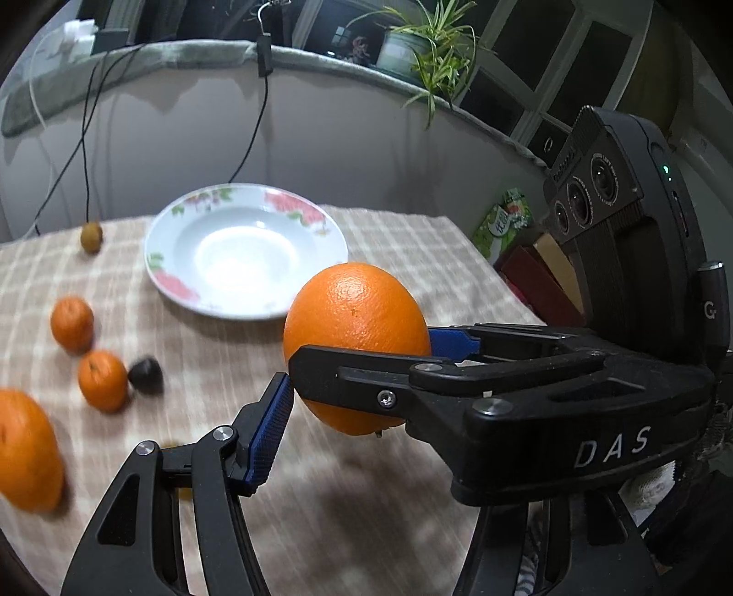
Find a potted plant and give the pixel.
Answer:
(426, 51)

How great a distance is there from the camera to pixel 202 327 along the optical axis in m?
0.19

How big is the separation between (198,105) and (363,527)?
1.617ft

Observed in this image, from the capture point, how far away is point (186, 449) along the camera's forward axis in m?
0.07

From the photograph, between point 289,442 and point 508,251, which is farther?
point 508,251

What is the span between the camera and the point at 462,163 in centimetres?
58.1

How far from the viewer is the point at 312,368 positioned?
8.8 centimetres

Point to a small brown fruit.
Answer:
[90,236]

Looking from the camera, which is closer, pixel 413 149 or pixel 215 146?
pixel 215 146

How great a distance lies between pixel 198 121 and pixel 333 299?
1.281 ft

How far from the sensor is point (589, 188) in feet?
0.24

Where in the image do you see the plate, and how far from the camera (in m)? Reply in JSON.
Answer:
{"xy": [183, 284], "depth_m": 0.178}

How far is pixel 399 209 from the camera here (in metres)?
0.62

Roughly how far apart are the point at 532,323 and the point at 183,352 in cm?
38.5

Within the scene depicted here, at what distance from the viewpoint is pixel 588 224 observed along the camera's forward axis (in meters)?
0.08

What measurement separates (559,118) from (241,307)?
7.612 feet

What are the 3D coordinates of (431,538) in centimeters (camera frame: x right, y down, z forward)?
(4.6, 15.4, 13.4)

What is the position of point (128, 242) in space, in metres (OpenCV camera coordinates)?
(-0.232, -0.063, 0.204)

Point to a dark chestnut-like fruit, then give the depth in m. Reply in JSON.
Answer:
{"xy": [145, 374], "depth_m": 0.131}

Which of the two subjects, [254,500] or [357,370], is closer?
[357,370]

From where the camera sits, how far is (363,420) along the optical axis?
10.4 centimetres
